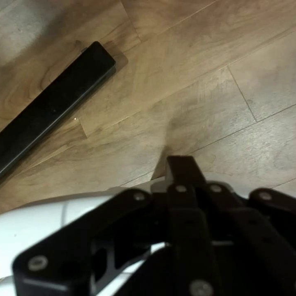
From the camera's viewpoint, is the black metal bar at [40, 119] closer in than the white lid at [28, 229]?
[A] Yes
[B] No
B
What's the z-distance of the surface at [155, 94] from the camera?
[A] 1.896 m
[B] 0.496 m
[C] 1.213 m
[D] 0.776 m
D
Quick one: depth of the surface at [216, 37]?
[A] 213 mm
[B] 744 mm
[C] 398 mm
B
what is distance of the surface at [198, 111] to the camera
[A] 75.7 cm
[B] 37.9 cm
A
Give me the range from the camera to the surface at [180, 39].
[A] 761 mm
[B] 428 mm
A
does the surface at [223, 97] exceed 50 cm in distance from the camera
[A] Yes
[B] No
A
